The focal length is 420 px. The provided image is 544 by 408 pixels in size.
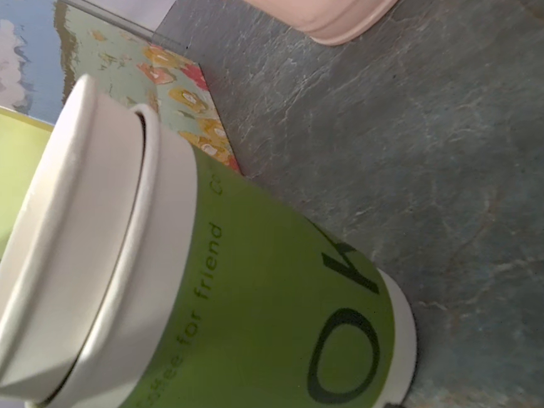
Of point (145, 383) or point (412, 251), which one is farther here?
point (412, 251)

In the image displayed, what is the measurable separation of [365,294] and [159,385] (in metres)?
0.068

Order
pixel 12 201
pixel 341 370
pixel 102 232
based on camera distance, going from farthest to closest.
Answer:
pixel 12 201 > pixel 341 370 > pixel 102 232

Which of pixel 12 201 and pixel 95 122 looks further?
pixel 12 201

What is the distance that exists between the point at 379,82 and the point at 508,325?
4.26 inches

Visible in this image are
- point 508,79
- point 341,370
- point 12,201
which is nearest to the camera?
point 341,370

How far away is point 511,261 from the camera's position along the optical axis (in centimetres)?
14.2

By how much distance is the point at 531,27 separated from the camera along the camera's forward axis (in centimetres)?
15.5

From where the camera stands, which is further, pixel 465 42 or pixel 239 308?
pixel 465 42

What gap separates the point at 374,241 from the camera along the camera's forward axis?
18.4cm

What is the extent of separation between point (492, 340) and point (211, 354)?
86 millimetres

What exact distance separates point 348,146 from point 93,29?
25.3 centimetres

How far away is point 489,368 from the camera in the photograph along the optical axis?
13.9cm

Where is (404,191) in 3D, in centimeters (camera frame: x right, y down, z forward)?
(4.8, -0.5, 17.8)

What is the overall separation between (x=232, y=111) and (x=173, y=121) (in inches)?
2.07

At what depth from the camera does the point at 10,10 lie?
272 millimetres

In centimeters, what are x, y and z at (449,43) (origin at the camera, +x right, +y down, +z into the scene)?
(6.5, -5.8, 17.9)

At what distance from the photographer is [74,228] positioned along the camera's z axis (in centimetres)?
8.0

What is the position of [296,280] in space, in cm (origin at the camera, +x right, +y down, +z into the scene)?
(0.5, 1.8, 11.6)

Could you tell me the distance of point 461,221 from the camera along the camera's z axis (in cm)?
15.7

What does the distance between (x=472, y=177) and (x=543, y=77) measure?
3.3cm

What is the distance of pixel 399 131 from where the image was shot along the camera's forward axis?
0.614 feet

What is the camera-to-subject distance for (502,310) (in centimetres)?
14.0
